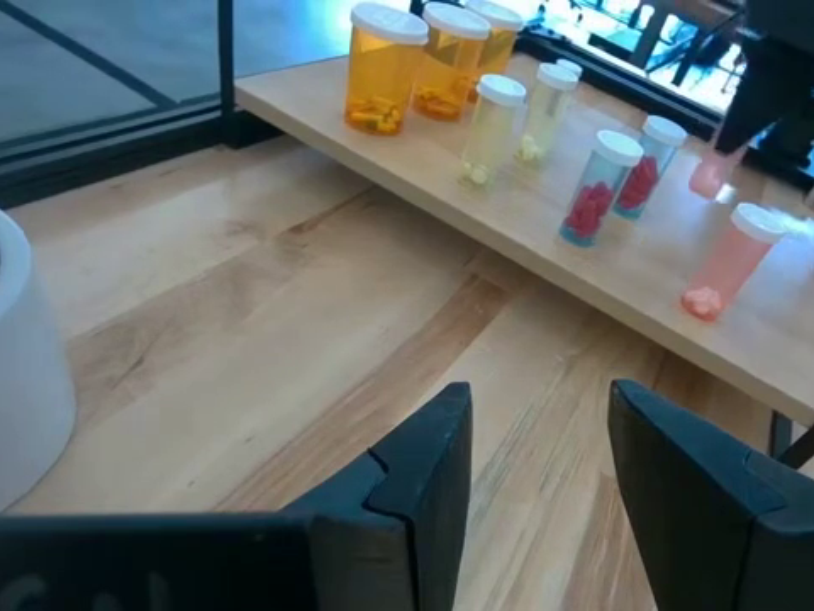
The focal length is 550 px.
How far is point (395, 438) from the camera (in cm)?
7.8
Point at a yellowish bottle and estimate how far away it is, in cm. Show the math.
Position in the image: (389, 31)
Opposite edges: (350, 65), (414, 73)
Size in the image = sqrt((414 - 350)^2 + (73 - 65)^2) = 64 px
Physical size ≈ 3.7 cm
Distance from the camera = focal length * physical size / size in the image = 550 * 3.7 / 64 = 31.8 cm
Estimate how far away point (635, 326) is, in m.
0.289
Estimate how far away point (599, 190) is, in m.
0.293
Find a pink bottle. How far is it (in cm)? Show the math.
Position in the image: (753, 229)
Opposite edges: (688, 312), (768, 210)
Size in the image = sqrt((768 - 688)^2 + (312 - 210)^2) = 130 px
Physical size ≈ 6.4 cm
Distance from the camera = focal length * physical size / size in the image = 550 * 6.4 / 130 = 27.1 cm
